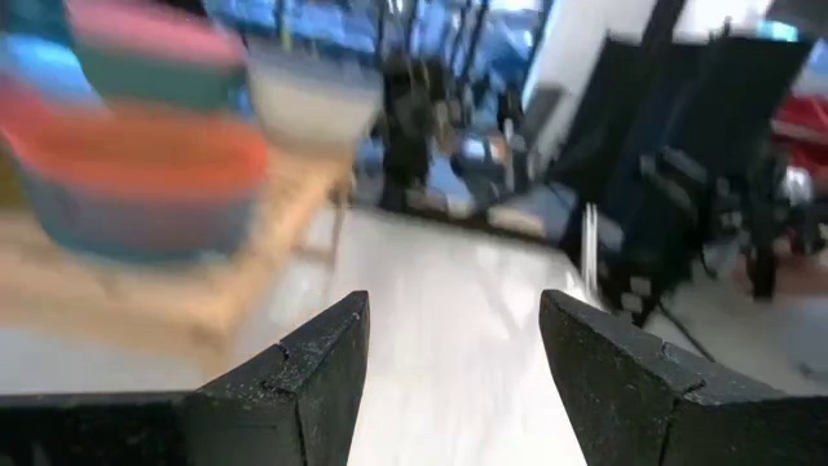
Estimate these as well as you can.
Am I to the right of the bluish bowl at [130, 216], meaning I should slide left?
yes
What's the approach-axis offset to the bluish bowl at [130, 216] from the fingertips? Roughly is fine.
around 10 centimetres
